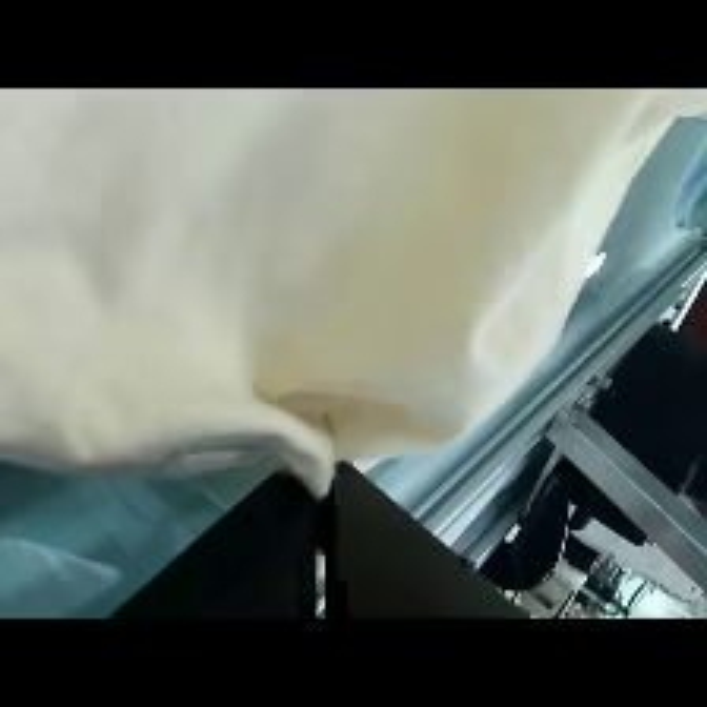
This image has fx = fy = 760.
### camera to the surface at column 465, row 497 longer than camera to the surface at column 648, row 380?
No.

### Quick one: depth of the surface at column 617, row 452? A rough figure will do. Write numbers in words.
Forty-one centimetres.

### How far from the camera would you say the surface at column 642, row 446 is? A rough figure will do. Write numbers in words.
Forty-two centimetres.

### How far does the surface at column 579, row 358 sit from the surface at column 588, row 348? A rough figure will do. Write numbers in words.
One centimetre.

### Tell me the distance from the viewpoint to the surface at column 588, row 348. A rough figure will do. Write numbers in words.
Forty-one centimetres.

